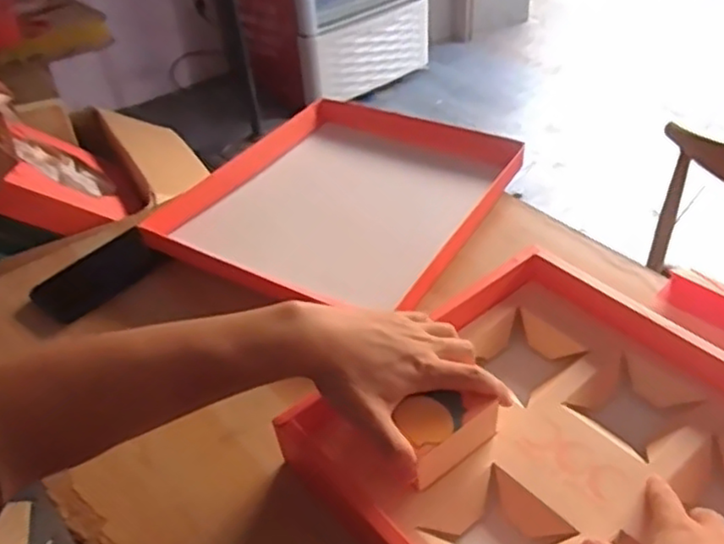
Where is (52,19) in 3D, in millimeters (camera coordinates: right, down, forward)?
(-885, -723, 2055)

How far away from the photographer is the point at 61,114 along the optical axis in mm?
1714

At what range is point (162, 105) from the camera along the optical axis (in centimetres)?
281.0

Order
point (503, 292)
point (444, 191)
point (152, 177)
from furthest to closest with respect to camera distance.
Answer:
point (152, 177) → point (444, 191) → point (503, 292)

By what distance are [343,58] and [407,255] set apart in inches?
67.27

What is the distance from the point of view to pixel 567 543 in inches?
18.58

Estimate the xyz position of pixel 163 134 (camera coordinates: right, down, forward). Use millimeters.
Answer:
(-531, -367, 1884)

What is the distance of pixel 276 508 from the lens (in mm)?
524

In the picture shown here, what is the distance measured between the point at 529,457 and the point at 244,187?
0.54 m

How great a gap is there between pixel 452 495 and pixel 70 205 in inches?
43.01

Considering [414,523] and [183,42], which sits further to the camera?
[183,42]

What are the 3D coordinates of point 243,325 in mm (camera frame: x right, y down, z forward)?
(-85, 39, 493)

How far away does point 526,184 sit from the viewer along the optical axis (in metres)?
2.25

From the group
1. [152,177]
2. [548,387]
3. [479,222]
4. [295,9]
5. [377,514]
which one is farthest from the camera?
[295,9]

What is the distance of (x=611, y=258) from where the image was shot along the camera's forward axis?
0.76 m

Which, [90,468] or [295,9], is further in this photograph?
[295,9]

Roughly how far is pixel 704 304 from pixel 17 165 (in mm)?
1153

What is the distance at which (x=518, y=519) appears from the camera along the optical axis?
50.4cm

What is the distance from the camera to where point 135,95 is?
9.019 ft

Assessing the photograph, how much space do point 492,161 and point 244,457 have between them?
598 mm

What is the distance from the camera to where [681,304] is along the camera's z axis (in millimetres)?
666

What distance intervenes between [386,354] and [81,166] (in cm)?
132.9

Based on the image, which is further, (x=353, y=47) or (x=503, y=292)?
(x=353, y=47)
